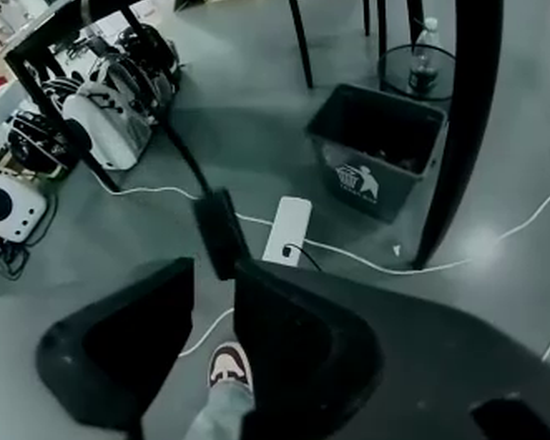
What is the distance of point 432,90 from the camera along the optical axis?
2.275ft

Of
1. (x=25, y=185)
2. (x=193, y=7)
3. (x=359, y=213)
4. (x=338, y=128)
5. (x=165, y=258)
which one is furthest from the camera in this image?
(x=193, y=7)

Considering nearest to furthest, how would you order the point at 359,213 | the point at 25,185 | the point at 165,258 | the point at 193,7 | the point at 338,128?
the point at 338,128 → the point at 359,213 → the point at 165,258 → the point at 25,185 → the point at 193,7

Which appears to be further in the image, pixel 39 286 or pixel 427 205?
pixel 39 286

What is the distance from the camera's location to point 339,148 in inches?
19.85

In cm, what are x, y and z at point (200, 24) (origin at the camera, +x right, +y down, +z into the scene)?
(-53.4, -153.3, 152.3)

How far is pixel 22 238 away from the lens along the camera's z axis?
961 mm

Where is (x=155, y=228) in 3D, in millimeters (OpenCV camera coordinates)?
(-429, 48, 872)

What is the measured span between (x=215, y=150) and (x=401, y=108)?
0.674 meters

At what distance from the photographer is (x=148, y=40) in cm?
87.2

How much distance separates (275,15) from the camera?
1.282 metres

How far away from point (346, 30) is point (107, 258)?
1.529m

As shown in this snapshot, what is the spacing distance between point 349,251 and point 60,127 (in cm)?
100.7

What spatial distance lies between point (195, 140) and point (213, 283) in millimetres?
594

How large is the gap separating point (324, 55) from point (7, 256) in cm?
204.5

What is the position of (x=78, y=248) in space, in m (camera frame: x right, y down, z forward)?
(-0.826, 0.179, 0.918)

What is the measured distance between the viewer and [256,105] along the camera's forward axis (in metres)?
0.988

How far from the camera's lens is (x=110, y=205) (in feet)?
3.177

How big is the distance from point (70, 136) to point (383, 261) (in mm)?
1076

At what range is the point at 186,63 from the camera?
130.1 cm

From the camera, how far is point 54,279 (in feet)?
2.894

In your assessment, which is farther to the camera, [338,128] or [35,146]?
[35,146]

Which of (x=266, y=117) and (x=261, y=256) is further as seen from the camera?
(x=266, y=117)
